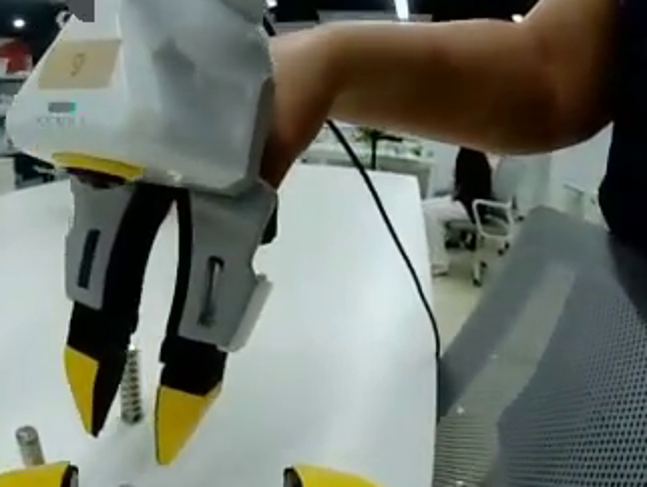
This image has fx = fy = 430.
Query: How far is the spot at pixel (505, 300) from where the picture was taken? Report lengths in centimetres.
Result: It's roughly 34.3 centimetres from the lens.
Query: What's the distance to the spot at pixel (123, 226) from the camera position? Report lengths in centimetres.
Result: 15.7 centimetres, roughly.
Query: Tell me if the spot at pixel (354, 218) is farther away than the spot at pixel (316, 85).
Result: yes
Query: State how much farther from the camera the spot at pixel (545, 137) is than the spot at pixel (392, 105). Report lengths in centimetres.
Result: About 4.7 centimetres.
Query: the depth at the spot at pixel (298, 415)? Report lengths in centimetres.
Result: 28.5 centimetres.
